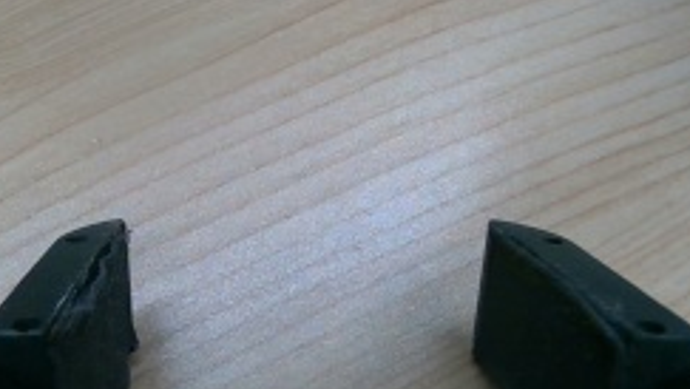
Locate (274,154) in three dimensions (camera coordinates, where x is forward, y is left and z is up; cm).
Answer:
(12.7, 1.5, 0.8)

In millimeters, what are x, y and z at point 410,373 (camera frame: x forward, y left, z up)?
(105, -11, -30)

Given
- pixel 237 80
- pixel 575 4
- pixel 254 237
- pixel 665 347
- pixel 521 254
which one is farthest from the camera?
pixel 575 4

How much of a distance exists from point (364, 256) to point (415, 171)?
2.3cm

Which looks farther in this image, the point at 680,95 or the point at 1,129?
the point at 680,95

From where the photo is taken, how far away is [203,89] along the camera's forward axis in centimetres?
13.5

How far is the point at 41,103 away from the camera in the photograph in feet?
0.416

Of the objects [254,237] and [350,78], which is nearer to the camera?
[254,237]

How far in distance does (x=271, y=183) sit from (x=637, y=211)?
72mm

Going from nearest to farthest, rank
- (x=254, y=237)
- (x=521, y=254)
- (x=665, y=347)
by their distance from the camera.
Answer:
(x=665, y=347), (x=521, y=254), (x=254, y=237)

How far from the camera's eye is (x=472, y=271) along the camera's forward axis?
4.66 inches

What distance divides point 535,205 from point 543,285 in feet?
0.171

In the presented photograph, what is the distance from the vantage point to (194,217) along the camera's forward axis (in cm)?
11.6

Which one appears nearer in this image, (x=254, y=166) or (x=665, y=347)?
(x=665, y=347)

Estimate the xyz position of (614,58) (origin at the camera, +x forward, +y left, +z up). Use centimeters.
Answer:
(15.6, -6.1, 3.1)

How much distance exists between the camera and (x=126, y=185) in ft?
0.388

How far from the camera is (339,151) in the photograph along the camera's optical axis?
0.426ft

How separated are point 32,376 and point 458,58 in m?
0.120

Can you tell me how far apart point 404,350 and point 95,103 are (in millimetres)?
82

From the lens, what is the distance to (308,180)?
0.410ft

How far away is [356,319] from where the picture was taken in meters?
0.109

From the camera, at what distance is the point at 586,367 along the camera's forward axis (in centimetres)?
7.0
